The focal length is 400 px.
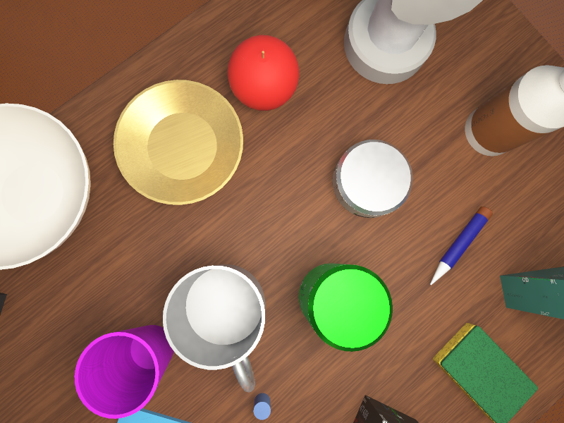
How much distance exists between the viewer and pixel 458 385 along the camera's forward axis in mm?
432

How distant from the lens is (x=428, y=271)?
0.458 meters

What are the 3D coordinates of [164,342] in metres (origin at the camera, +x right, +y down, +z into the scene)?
(-0.116, 0.129, 0.392)

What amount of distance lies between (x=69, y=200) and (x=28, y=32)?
1.350 m

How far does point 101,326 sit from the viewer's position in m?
0.437

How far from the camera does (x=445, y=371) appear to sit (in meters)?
0.429

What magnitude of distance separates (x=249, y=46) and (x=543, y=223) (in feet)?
1.291

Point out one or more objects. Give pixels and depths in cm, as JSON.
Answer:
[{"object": "can", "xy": [346, 305], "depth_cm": 34.2}, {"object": "cup", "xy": [122, 370], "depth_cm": 40.1}, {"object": "marker", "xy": [462, 242], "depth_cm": 44.9}, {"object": "plate", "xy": [178, 142], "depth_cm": 46.1}]

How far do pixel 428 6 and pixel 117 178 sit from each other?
0.364m

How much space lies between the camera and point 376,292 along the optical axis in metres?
0.344

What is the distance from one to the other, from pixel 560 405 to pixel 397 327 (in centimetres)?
132.1

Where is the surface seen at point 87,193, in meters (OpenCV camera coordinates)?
(-0.196, -0.018, 0.401)

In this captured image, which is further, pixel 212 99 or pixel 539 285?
pixel 212 99

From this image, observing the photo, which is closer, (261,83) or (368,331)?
(368,331)

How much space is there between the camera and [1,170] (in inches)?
17.61

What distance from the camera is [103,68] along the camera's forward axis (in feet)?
4.679

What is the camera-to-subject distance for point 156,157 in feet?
1.501

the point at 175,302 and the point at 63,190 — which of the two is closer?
the point at 175,302
